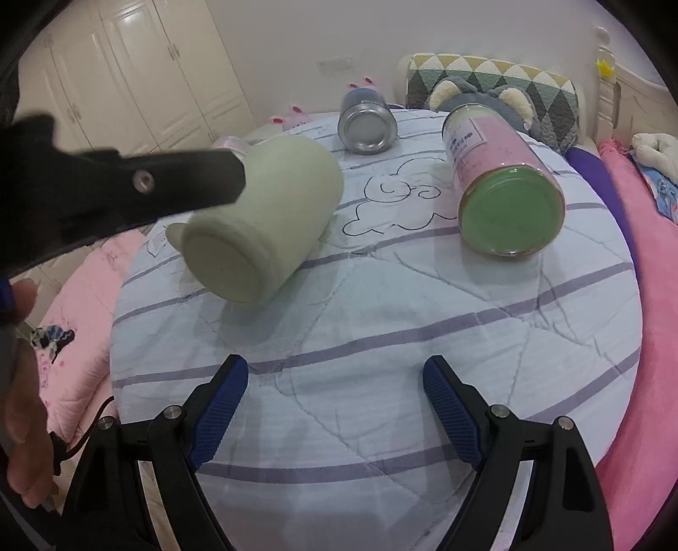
which is deeper the surface at (411, 351) or the surface at (289, 120)

When the surface at (411, 351) and the surface at (289, 120) are compared by camera distance, the farther is the surface at (289, 120).

Is the surface at (252, 85) or is the surface at (262, 494) the farther one from the camera?

Of the surface at (252, 85) and the surface at (262, 494), the more remote from the camera is the surface at (252, 85).

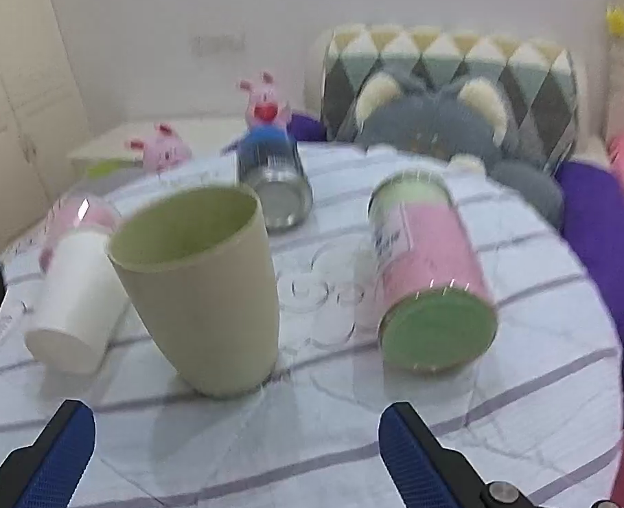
which is deeper the surface at (108, 377) or the surface at (92, 197)

When the surface at (108, 377) and the surface at (92, 197) are compared by camera distance, the farther is the surface at (92, 197).

Is the surface at (297, 155) or is the surface at (338, 153) the farther one from the camera?

Of the surface at (297, 155) and the surface at (338, 153), the more remote from the camera is the surface at (338, 153).

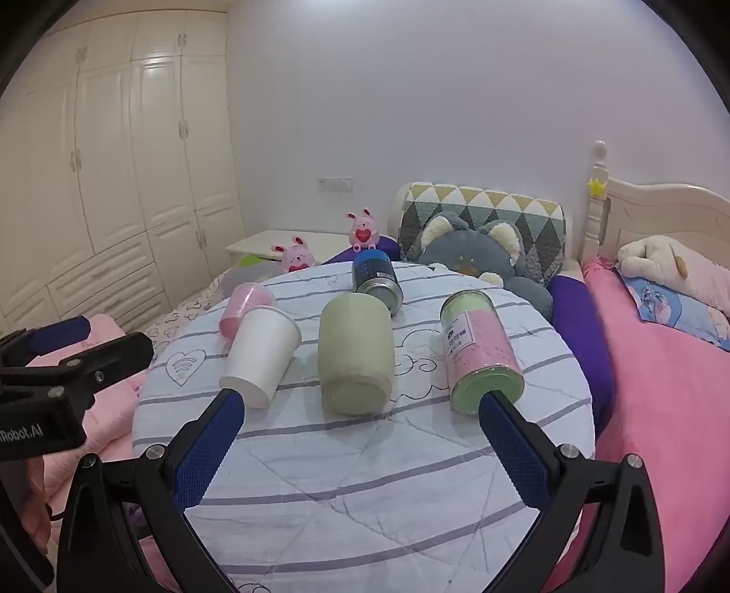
which is deeper the surface at (188, 397) or the surface at (218, 147)

When the surface at (188, 397) and the surface at (218, 147) are compared by camera distance, the farther is the surface at (218, 147).

Is the surface at (495, 231) or is the surface at (348, 433) the farther one from the camera?

Of the surface at (495, 231) and the surface at (348, 433), the more remote from the camera is the surface at (495, 231).

